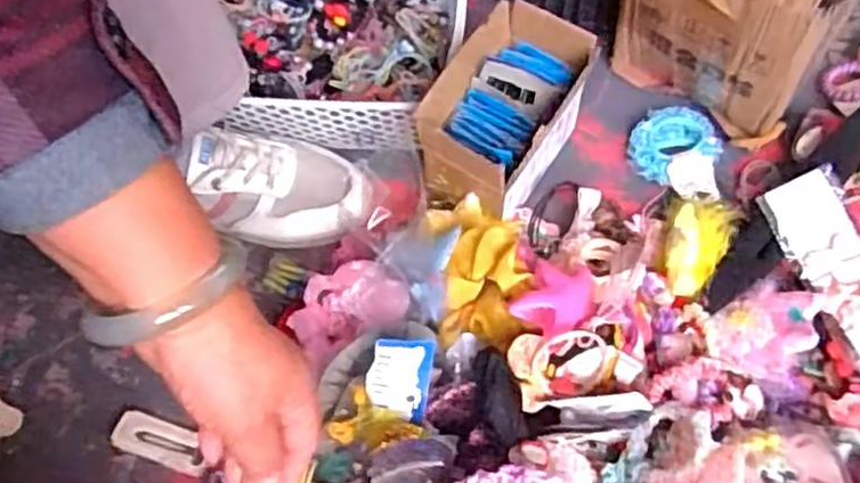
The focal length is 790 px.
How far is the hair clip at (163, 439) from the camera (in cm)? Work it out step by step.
Endpoints: (110, 434), (206, 468)
Physical size ≈ 7.6 cm
Size in pixels = √((206 - 110)² + (468 - 434)²) = 102 px
Depth = focal length · physical size / size in pixels = 790 · 7.6 / 102 = 58.9 cm
